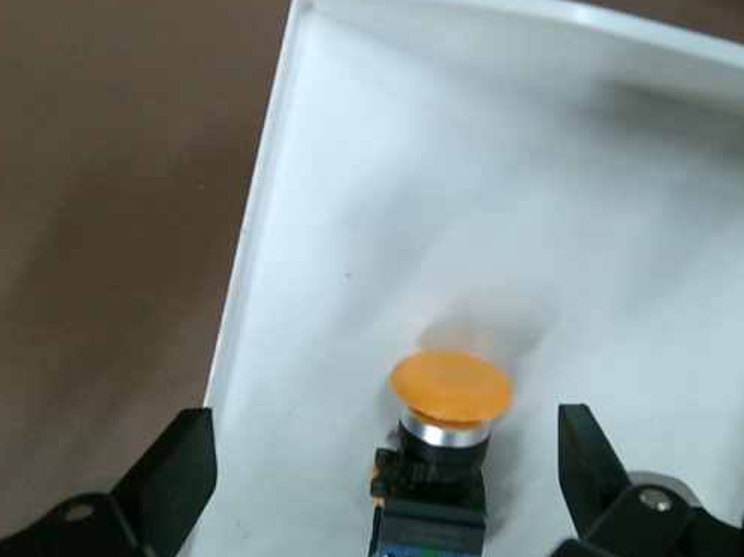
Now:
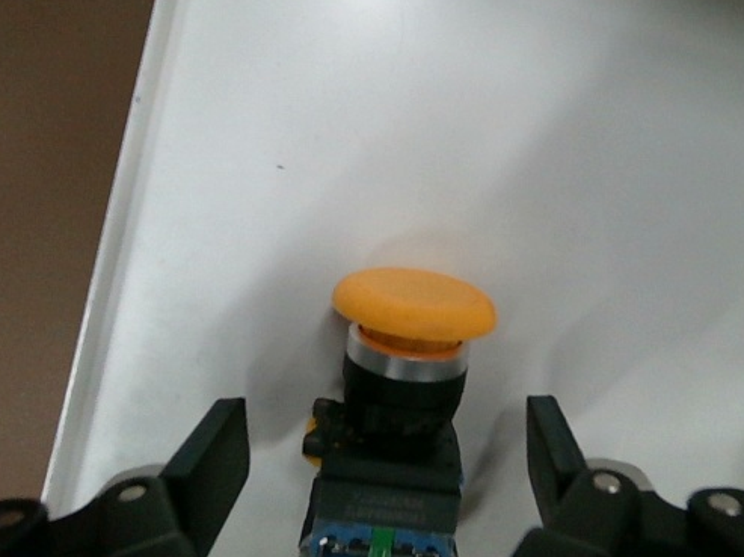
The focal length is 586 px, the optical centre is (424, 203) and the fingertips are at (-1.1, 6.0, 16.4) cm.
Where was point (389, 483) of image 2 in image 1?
[433, 518]
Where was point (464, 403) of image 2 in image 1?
[489, 453]
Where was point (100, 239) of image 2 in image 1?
[215, 328]
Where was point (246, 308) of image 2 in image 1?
[323, 380]
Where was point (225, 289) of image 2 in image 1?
[308, 365]
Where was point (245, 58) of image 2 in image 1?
[321, 195]
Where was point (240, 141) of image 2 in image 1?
[318, 257]
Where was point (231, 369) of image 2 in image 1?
[312, 426]
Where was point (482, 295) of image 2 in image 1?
[499, 375]
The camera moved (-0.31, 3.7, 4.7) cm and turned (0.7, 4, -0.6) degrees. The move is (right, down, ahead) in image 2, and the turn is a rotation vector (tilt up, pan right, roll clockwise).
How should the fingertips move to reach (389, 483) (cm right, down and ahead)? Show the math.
In image 1: (433, 518)
Lens distortion: small
Corrected for the turn = (433, 518) rotated by (-0.7, -4, 0.6) degrees = (389, 528)
Parallax in y = 528 − 483 = 45 px
Pixels from centre = 528 − 203 = 325 px
Depth = (focal length × move down − pixels from centre × move ahead) ÷ parallax = (586 × 3.7 − 325 × 4.7) ÷ 45 = (2168.2 − 1527.5) ÷ 45 = 640.7 ÷ 45 = 14.2 cm
Right of the camera = (x − centre x) × depth ÷ focal length = (389 − 424) × 14.2 ÷ 586 = -0.8 cm
Down from the camera = (y − centre y) × depth ÷ focal length = (483 − 203) × 14.2 ÷ 586 = 6.8 cm
Offset = (right, down, depth) − fingertips = (-0.8, 6.8, 14.2) − (-1.1, 6.0, 16.4) = (0.3, 0.8, -2.2) cm
Is that point where the fingertips would close? yes
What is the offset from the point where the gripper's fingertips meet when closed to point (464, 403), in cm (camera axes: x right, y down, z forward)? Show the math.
In image 1: (489, 453)
Lens distortion: small
Corrected for the turn = (489, 453) rotated by (-0.7, -4, 0.6) degrees = (445, 461)
Parallax in y = 461 − 403 = 58 px
Pixels from centre = 461 − 203 = 258 px
Depth = (focal length × move down − pixels from centre × move ahead) ÷ parallax = (586 × 3.7 − 258 × 4.7) ÷ 58 = (2168.2 − 1212.6) ÷ 58 = 955.6 ÷ 58 = 16.5 cm
Right of the camera = (x − centre x) × depth ÷ focal length = (464 − 424) × 16.5 ÷ 586 = 1.1 cm
Down from the camera = (y − centre y) × depth ÷ focal length = (403 − 203) × 16.5 ÷ 586 = 5.6 cm
Offset = (right, down, depth) − fingertips = (1.1, 5.6, 16.5) − (-1.1, 6.0, 16.4) = (2.2, -0.4, 0.1) cm
Is that point where the fingertips would close? maybe
